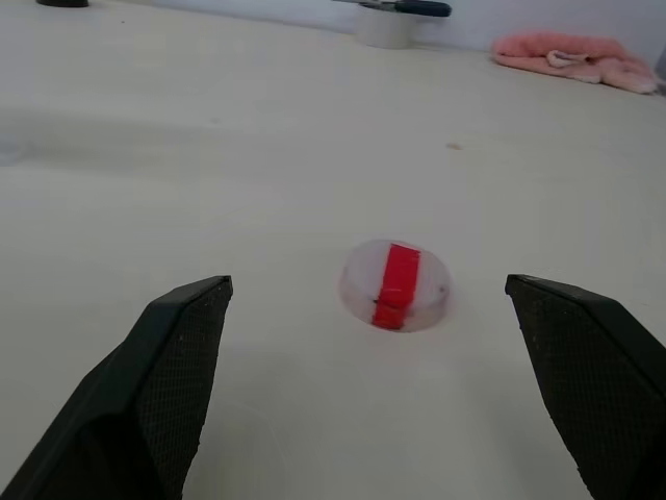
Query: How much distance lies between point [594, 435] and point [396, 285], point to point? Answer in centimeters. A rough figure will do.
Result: Roughly 9cm in a straight line.
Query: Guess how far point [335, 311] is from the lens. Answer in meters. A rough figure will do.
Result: About 0.15m.
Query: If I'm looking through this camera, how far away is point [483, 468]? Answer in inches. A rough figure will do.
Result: Approximately 4in.
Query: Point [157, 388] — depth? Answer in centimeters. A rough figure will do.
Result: It's about 6cm away.
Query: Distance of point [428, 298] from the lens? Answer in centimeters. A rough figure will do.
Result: Roughly 15cm from the viewpoint.
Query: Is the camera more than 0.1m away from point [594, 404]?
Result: no
